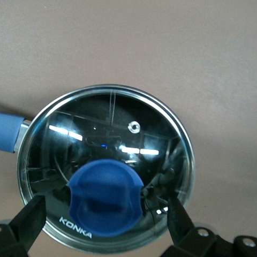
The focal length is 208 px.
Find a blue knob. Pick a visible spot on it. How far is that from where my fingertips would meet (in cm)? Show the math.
Where the fingertips would meet: at (106, 209), depth ≈ 16.4 cm
Blue knob: at (104, 198), depth ≈ 15.8 cm
Ahead = object depth - fingertip depth = 15.8 - 16.4 = -0.6 cm
Right of the fingertips ≈ -0.1 cm
Down from the fingertips ≈ -1.1 cm
Distance = √(ahead² + right² + down²) = √((-0.6)² + (-0.1)² + (-1.1)²) = 1.3 cm
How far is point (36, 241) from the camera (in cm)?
29.9
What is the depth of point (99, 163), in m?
0.16
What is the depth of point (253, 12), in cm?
26.2
